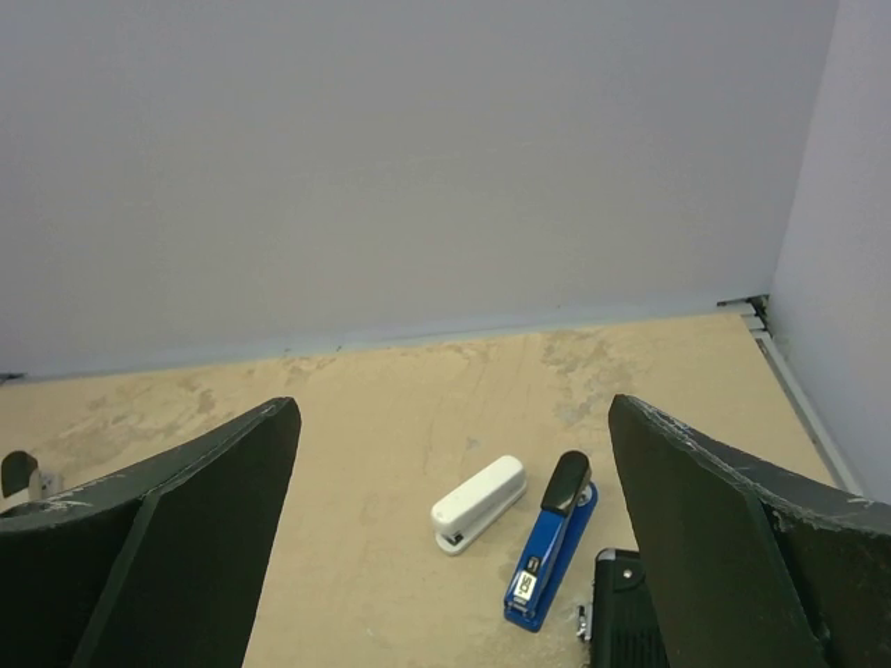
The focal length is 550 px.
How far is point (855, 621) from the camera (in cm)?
6.0
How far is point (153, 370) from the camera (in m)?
0.808
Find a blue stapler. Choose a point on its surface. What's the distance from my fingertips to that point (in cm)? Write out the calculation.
Where the fingertips would meet: pixel (451, 408), depth ≈ 14.9 cm
Blue stapler: pixel (571, 494), depth ≈ 46.9 cm
Ahead = object depth − fingertip depth = 46.9 − 14.9 = 32.0 cm
Right of the fingertips ≈ 10.0 cm
Down from the fingertips ≈ 11.3 cm
Straight-line distance = √(ahead² + right² + down²) = √(32.0² + 10.0² + 11.3²) = 35.4 cm
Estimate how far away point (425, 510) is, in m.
0.549
